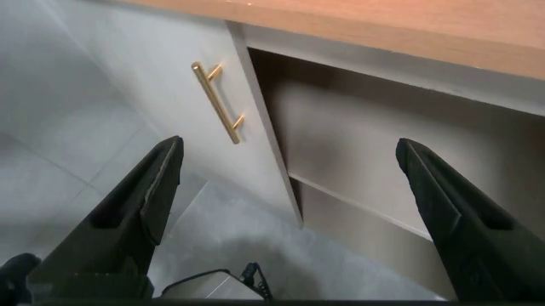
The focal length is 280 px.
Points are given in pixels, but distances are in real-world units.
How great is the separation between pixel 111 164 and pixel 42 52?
29.9 centimetres

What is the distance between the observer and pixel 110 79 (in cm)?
62.0

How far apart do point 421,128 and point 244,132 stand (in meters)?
0.348

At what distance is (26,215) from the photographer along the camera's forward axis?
1.952 feet

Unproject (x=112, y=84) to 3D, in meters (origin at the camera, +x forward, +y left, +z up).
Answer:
(0.633, 0.361, 0.154)

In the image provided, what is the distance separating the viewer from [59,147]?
0.597 metres

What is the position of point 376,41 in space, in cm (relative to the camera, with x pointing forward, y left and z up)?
(17.6, -6.7, 7.0)

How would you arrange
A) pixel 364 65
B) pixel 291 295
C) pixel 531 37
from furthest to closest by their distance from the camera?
pixel 291 295
pixel 364 65
pixel 531 37

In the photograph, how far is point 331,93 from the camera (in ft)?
2.045

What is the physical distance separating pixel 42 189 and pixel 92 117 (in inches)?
7.35

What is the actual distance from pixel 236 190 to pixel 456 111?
60.3cm

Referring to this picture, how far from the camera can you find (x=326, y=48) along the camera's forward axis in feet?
0.808

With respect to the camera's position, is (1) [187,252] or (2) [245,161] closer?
(2) [245,161]

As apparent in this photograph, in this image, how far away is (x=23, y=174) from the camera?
561 mm

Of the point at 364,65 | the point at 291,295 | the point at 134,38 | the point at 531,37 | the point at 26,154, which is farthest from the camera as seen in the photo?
the point at 291,295

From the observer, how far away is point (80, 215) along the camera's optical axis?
70.2 centimetres

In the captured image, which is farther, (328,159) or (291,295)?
(291,295)

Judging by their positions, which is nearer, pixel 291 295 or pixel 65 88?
pixel 65 88

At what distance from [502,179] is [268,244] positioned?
643 mm

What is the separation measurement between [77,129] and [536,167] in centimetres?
88.6

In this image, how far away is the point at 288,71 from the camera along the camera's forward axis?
68.0 centimetres

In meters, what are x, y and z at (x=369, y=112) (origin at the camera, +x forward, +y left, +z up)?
(0.581, -0.205, 0.082)

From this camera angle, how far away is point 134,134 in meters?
0.736
